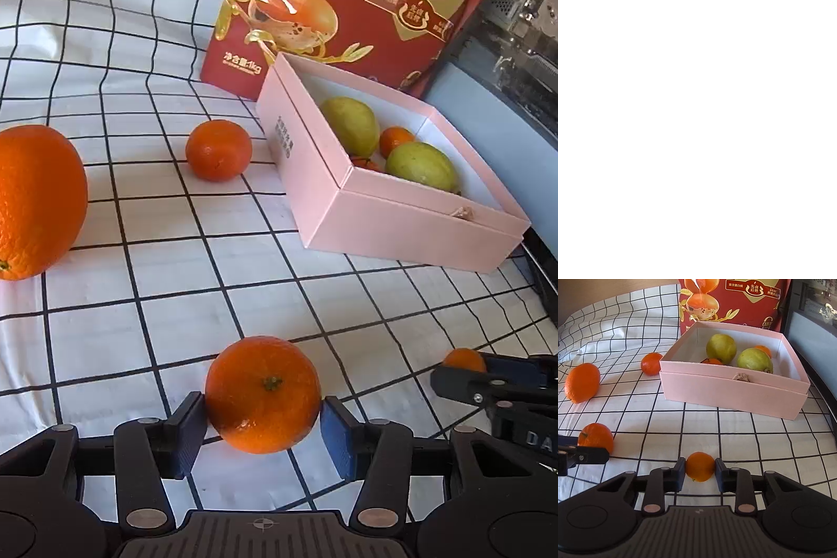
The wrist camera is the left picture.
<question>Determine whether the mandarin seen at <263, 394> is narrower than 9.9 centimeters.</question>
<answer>Yes.</answer>
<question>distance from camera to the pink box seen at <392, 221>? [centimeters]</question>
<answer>24.3</answer>
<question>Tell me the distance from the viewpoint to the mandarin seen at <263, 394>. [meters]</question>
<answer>0.129</answer>
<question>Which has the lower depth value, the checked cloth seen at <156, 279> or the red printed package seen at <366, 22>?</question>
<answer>checked cloth</answer>
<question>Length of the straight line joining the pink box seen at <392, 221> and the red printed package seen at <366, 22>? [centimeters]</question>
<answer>22.9</answer>
